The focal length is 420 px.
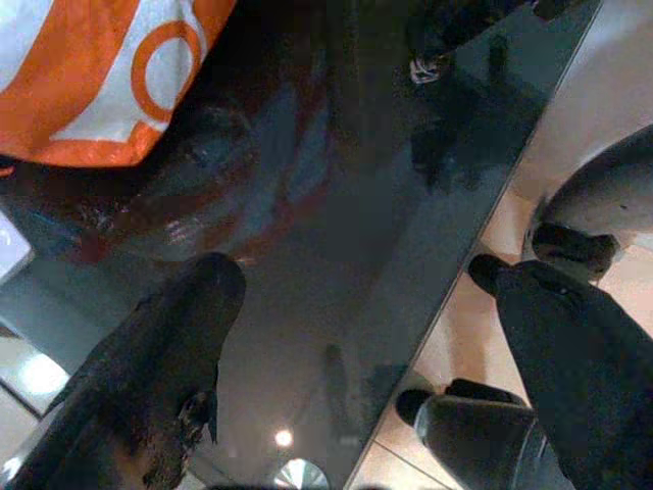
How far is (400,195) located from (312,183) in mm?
56

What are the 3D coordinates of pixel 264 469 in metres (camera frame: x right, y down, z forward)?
(-0.036, 0.125, 0.228)

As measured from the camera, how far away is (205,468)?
9.04 inches

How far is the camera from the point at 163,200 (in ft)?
0.902

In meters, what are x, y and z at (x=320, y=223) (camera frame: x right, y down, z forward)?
(-0.005, -0.013, 0.258)

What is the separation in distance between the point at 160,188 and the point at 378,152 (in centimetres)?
14.6

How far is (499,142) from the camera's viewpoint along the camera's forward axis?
25.7cm

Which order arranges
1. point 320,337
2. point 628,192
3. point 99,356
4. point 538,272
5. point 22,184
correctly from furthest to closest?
point 628,192 > point 22,184 > point 320,337 > point 538,272 > point 99,356

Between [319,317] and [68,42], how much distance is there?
0.621 feet

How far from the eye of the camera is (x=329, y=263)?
0.252 m

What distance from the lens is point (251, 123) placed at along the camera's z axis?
0.280 meters

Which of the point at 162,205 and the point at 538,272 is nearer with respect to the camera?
the point at 538,272

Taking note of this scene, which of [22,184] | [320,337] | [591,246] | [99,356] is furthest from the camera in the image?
[591,246]

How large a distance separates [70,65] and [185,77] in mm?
75

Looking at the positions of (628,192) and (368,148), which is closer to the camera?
(368,148)

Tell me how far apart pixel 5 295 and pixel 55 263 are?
0.037 meters

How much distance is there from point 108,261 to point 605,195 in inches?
16.31

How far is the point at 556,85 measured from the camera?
262 mm

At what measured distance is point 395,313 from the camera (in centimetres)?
24.2

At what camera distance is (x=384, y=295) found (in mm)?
244

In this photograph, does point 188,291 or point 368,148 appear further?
point 368,148

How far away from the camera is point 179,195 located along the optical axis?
0.275 meters

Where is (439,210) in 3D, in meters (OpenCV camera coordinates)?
(0.067, -0.020, 0.252)
